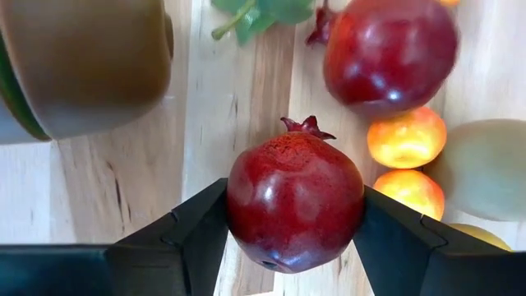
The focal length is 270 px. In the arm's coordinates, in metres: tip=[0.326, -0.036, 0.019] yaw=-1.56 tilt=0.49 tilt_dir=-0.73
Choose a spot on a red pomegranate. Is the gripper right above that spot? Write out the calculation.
Red pomegranate: pixel (294, 200)
Where the gripper would land: (289, 196)
Error right in the picture ≈ -0.011 m
Error up in the picture ≈ 0.004 m
Picture right, in the arm's axes = (cos(yaw), sin(yaw)) = (cos(-1.56), sin(-1.56)) = (0.011, -1.000)
Picture up, in the arm's axes = (-sin(yaw), cos(yaw)) = (1.000, 0.011)
Move = error right × picture right + error up × picture up = -0.011 × (0.011, -1.000) + 0.004 × (1.000, 0.011) = (0.004, 0.011) m
New position = tip + move = (0.326, -0.036) + (0.004, 0.011) = (0.330, -0.025) m
Length of the move = √(0.004² + 0.011²) = 0.012 m
Lined up (within 0.02 m)? 0.012 < 0.02, so yes
